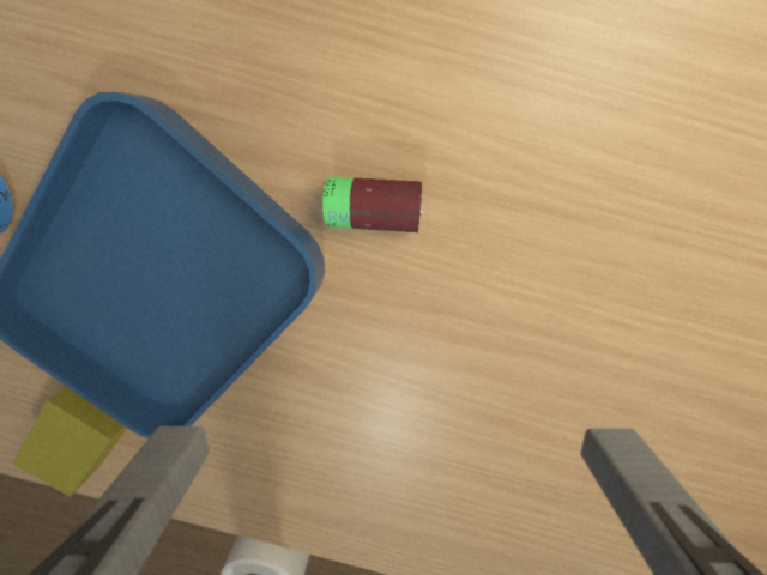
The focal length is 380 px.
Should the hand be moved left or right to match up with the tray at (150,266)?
With the gripper as reference, the tray at (150,266) sits to the left.

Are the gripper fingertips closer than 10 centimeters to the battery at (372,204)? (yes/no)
no

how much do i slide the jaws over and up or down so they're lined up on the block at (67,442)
The end effector points straight at the block at (67,442) after shifting 28.7 centimeters left and 18.8 centimeters down.

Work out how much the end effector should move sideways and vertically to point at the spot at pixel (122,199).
Lining the jaws up with the spot at pixel (122,199) requires a translation of 19.9 centimeters left and 2.2 centimeters up.

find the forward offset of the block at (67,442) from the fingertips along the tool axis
Only counting the approach direction, the block at (67,442) is forward of the fingertip plane by 19.3 centimeters.

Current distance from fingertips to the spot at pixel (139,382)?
The spot at pixel (139,382) sits 34.9 centimeters from the gripper's fingertips.

